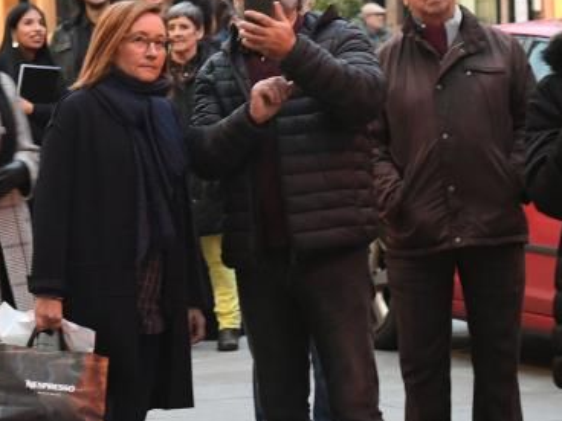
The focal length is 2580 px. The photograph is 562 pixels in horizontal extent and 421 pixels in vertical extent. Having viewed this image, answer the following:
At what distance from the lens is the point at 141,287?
7.48m

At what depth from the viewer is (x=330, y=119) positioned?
7519 millimetres

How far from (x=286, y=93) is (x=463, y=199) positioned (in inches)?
85.7

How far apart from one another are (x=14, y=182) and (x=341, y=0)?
71.4 feet

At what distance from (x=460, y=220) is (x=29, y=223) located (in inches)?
64.4

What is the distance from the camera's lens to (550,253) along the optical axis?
38.8 ft

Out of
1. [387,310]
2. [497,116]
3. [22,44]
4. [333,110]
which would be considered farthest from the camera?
[387,310]

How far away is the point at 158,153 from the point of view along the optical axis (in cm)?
752

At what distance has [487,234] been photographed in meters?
9.41

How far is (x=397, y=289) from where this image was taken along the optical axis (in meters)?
9.68

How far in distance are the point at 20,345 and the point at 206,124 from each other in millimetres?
924

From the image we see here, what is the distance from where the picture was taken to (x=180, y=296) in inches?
298

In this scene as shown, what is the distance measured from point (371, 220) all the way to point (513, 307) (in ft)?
6.97

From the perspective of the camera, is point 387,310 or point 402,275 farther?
point 387,310

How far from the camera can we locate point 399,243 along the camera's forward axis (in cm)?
955

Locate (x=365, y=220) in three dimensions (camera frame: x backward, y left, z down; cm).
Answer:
(-753, -25, 3)

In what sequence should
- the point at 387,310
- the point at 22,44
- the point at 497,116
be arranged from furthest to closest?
1. the point at 387,310
2. the point at 22,44
3. the point at 497,116

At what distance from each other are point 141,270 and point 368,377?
733 mm

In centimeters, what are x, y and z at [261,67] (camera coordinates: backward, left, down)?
(-779, 6, -43)

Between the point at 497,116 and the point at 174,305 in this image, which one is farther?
the point at 497,116

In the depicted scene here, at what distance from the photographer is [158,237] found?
295 inches

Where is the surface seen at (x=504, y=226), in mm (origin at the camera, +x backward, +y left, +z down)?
(-9449, -814, 58)

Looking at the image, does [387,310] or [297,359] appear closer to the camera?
[297,359]
